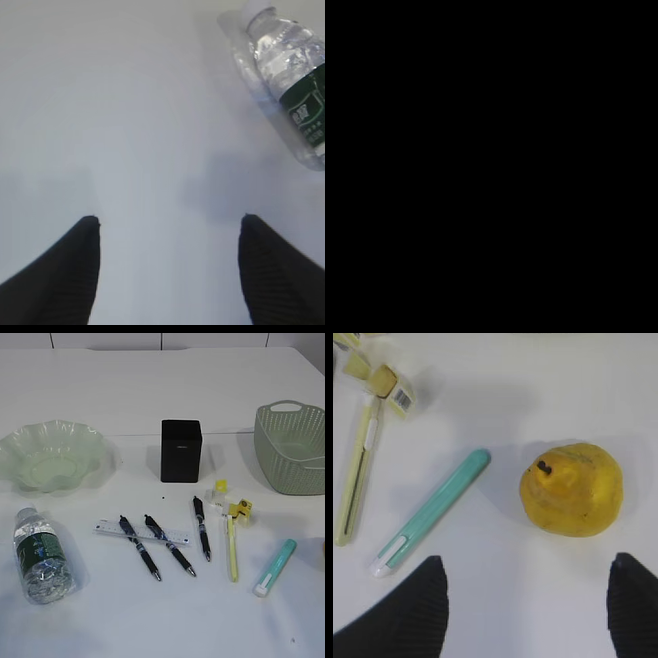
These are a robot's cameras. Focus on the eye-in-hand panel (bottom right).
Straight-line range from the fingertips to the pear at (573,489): 11 centimeters.
